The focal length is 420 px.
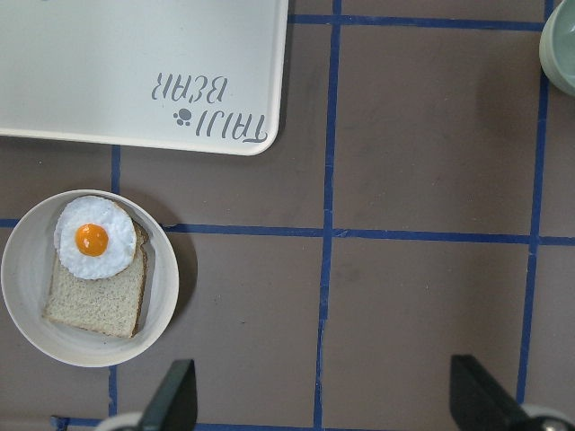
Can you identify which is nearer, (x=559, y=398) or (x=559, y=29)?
(x=559, y=29)

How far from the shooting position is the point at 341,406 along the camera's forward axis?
1.626 feet

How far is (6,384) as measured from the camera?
0.499 meters

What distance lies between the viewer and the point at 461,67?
1.527ft

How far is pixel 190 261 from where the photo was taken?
1.594ft

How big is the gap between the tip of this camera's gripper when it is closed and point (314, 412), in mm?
381

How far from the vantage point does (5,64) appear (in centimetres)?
46.7

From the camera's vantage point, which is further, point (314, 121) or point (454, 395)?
point (314, 121)

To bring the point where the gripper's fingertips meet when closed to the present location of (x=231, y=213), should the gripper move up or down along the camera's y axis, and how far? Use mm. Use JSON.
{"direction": "up", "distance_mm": 60}

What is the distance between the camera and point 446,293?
485mm

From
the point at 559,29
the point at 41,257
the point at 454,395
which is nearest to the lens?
the point at 454,395

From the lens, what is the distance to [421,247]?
48.1 cm

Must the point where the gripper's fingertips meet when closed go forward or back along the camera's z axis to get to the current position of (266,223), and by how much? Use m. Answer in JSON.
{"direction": "forward", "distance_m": 0.321}

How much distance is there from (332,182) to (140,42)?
0.265 m

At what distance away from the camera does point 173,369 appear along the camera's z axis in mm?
138

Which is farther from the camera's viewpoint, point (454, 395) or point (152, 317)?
point (152, 317)

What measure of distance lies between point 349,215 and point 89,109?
0.317 metres

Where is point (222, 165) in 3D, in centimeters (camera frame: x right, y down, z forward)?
(-7.6, -5.7, 47.6)

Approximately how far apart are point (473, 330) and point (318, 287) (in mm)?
188

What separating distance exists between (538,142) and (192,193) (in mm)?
397

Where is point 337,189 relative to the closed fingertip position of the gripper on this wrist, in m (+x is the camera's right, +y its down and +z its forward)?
(0.043, -0.088, 0.317)

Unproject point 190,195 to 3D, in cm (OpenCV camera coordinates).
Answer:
(-11.3, -2.3, 47.9)

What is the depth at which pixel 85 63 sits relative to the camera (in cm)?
46.6

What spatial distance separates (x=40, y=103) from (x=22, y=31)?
0.082 metres

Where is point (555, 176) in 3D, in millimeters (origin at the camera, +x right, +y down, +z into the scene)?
(303, -45, 473)

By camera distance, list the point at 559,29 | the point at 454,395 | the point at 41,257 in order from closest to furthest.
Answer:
the point at 454,395, the point at 559,29, the point at 41,257

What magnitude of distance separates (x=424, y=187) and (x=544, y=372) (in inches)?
10.37
